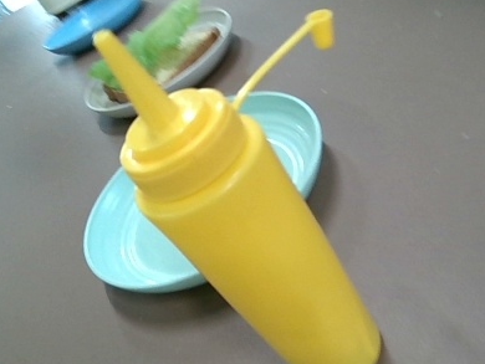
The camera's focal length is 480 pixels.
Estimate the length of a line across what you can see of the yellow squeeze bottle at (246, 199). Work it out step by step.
Physical span ≈ 4.3 cm
Endpoints: (167, 236), (290, 180)
Apparent span = sqrt((290 - 167)^2 + (236 - 180)^2) = 135 px
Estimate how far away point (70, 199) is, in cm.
47.8
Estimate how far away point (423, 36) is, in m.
0.408
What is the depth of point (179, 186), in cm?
13.7
